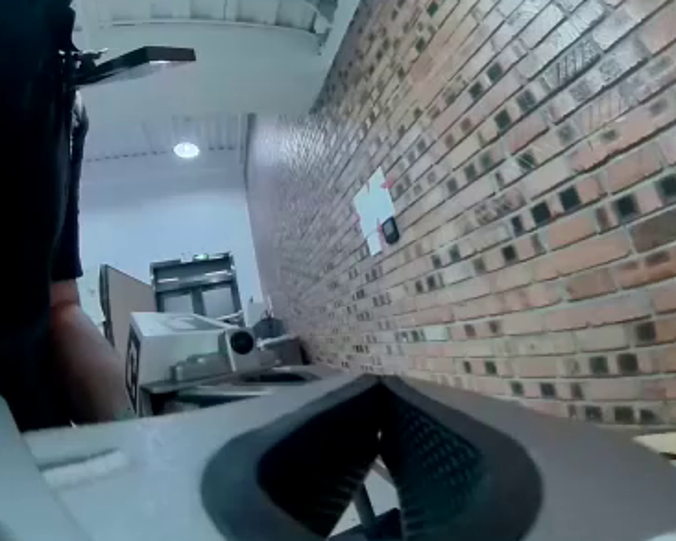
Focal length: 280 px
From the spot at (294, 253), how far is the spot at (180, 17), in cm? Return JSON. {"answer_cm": 204.8}
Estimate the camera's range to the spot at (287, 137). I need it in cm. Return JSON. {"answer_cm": 238.9}
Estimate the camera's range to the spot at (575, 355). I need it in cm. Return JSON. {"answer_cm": 48.8}
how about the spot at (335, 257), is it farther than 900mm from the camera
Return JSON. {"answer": true}
